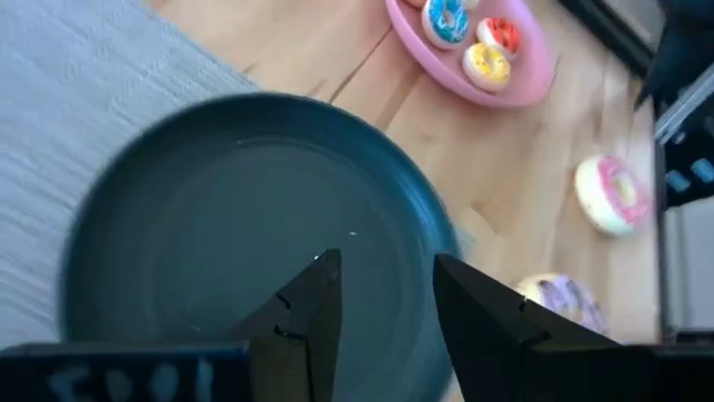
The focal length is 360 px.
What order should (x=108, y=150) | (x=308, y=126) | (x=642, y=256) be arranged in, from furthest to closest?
(x=642, y=256) > (x=308, y=126) > (x=108, y=150)

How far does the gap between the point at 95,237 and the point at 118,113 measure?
0.241 ft

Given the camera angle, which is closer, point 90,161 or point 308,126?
point 90,161

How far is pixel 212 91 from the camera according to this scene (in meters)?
0.217

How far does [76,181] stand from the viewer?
16.9 cm

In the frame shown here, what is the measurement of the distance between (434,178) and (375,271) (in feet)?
0.315

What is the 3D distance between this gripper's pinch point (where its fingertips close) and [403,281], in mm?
115

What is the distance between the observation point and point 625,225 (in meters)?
0.330

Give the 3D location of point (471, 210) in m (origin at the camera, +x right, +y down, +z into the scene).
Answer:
(0.085, 0.005, 0.278)

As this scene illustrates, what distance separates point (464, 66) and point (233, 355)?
0.352 metres

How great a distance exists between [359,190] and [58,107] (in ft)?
0.534

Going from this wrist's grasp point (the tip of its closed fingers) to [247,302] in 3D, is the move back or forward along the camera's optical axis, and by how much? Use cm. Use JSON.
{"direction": "forward", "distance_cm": 6.8}

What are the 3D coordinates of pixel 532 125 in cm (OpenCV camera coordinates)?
(17.3, -7.9, 36.1)

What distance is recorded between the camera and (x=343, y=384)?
182 mm

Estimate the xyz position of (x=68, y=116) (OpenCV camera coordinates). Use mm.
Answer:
(-145, -44, 177)

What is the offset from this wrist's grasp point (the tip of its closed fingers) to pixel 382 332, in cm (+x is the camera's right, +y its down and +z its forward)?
(0.2, 5.3, 9.3)

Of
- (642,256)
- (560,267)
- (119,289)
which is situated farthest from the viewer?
(642,256)

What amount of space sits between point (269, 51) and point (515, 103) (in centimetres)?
21.8

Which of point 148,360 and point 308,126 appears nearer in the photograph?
point 148,360

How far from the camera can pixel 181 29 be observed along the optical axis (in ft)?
0.731

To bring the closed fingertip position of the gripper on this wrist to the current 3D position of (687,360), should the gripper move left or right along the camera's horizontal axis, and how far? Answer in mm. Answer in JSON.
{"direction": "right", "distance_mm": 23}

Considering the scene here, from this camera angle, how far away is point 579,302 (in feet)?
0.830

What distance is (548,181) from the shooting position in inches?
13.24

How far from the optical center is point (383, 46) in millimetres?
302

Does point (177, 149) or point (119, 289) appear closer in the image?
point (119, 289)

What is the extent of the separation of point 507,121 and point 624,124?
8.98 inches

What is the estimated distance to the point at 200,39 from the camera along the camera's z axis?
22.6 centimetres
